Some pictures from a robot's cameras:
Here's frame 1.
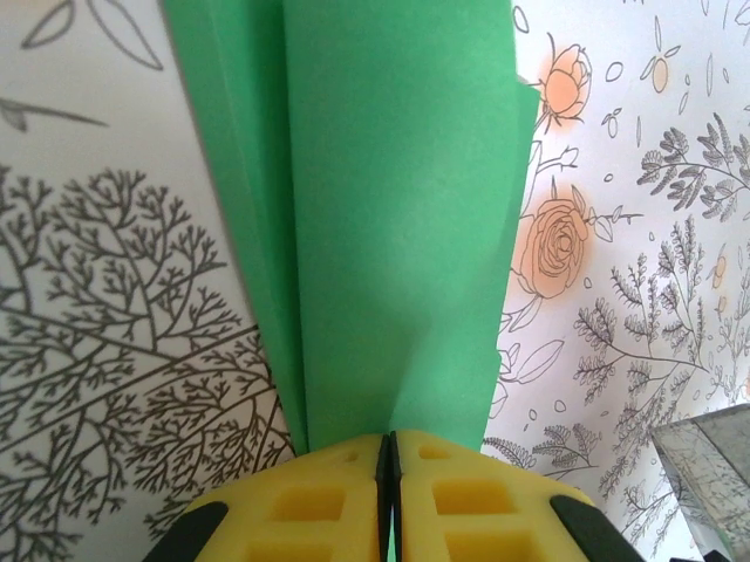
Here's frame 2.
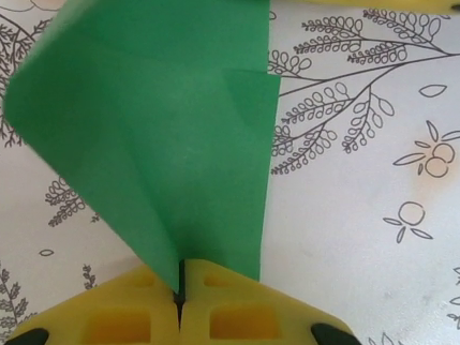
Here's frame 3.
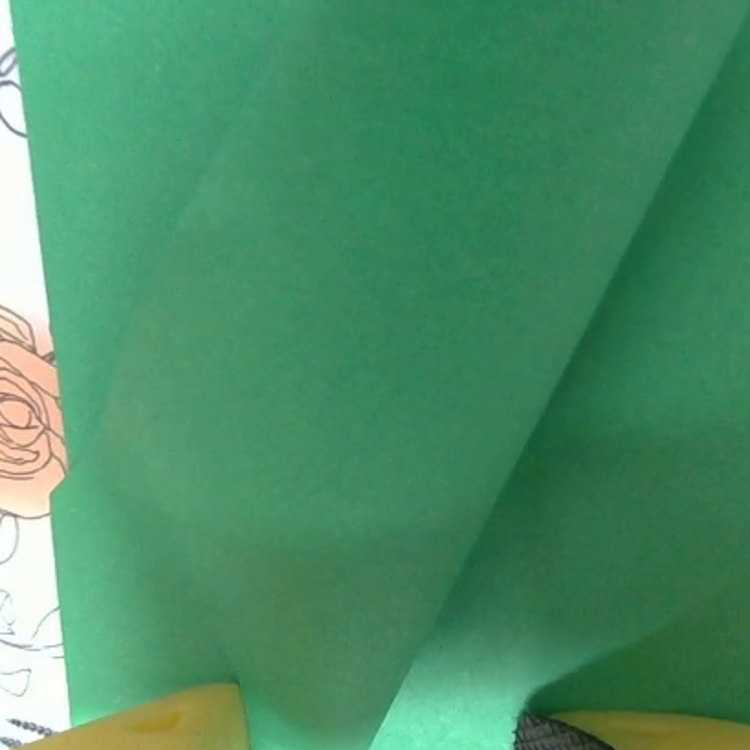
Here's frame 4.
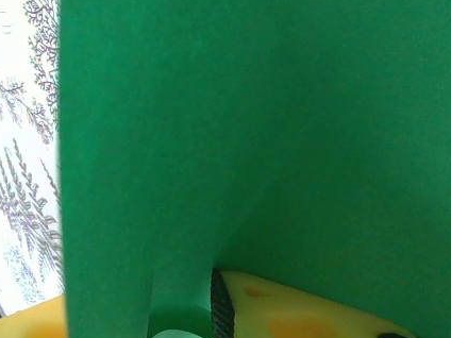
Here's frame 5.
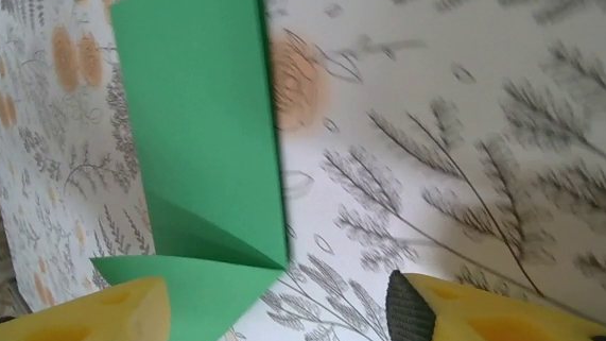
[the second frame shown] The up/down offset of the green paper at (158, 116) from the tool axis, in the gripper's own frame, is 36 mm up.
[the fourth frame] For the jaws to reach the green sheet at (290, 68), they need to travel 16 mm right, 54 mm up and 9 mm back.
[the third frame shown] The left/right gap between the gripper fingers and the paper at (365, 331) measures 5 mm left.
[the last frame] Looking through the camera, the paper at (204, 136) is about 152 mm away.
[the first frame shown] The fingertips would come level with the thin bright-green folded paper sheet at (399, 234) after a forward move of 9 mm.
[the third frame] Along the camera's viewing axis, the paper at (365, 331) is 69 mm out.
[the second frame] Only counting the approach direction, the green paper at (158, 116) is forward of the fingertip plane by 10 mm.
